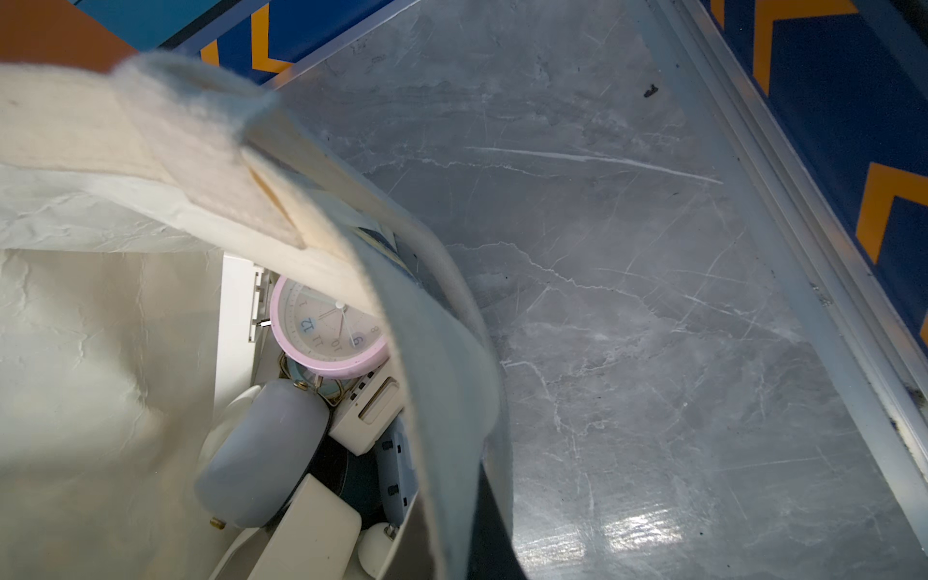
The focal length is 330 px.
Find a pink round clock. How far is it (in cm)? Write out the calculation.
Location: (330, 337)
Edges: (271, 311), (383, 362)
Size in the image = sqrt((383 - 271)^2 + (362 - 311)^2) = 123 px
Real size: about 8.3 cm
Distance = focal length * real size / size in the image = 330 * 8.3 / 123 = 22.3 cm
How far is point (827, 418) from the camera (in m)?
0.235
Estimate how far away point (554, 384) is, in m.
0.289
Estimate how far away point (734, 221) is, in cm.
26.9
